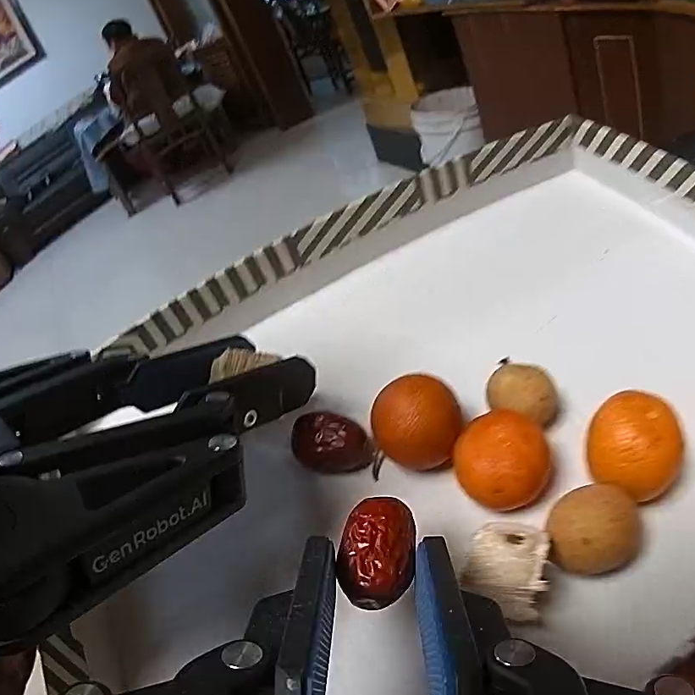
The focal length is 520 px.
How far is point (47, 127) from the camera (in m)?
3.423
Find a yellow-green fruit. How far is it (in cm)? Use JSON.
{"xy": [522, 388], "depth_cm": 16.3}
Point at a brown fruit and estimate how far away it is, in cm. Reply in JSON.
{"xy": [593, 525], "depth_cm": 12.8}
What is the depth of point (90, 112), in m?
2.956
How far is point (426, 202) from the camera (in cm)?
24.6
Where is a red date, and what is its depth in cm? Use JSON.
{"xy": [377, 552], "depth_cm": 11.6}
